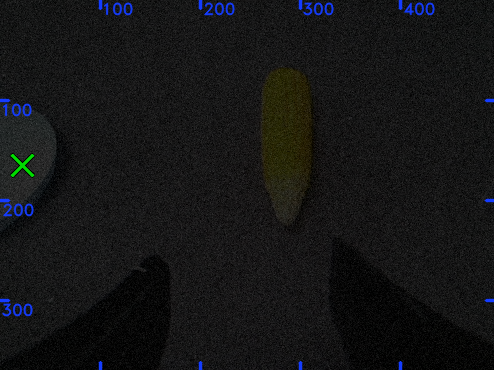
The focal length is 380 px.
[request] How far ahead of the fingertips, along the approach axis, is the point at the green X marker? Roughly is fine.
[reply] 0.25 m
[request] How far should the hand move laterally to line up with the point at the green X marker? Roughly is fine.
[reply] left 0.22 m
